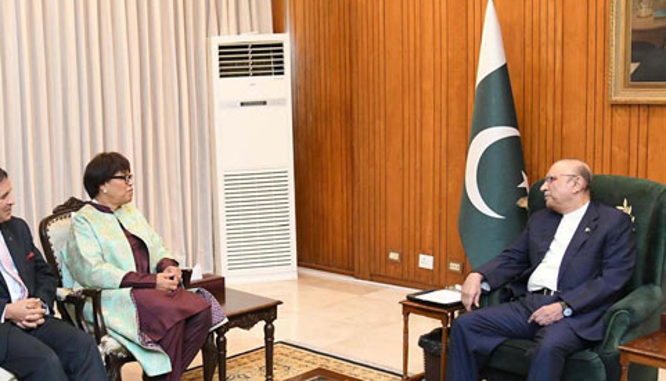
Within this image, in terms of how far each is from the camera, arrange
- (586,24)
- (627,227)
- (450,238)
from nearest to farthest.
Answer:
(627,227) → (586,24) → (450,238)

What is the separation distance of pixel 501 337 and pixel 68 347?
1.80 metres

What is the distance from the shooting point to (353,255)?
22.0ft

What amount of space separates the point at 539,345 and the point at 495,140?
1847mm

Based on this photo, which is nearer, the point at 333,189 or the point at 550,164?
the point at 550,164

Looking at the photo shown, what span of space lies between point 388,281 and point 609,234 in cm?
295

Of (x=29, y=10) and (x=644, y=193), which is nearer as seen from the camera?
(x=644, y=193)

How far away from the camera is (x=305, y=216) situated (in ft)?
23.4

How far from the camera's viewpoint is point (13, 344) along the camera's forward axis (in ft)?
11.0

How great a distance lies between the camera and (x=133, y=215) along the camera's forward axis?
159 inches

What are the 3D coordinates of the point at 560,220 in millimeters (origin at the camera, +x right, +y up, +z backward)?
(1026, -137, -3860)

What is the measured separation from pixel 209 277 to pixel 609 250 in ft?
6.78

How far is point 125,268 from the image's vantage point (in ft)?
12.7

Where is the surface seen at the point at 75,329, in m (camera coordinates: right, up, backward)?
(-1.07, -0.58, -3.57)

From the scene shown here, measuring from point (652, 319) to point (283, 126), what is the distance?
3.67 m

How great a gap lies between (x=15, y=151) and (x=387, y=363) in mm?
2872

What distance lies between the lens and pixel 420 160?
612cm

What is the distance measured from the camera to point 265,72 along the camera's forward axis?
6599 mm

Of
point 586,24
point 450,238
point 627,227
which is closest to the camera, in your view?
point 627,227

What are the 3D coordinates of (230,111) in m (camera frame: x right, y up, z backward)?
(-0.79, 0.61, -6.57)

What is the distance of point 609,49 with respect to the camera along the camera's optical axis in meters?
4.95

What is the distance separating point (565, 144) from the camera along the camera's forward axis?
5.25 meters
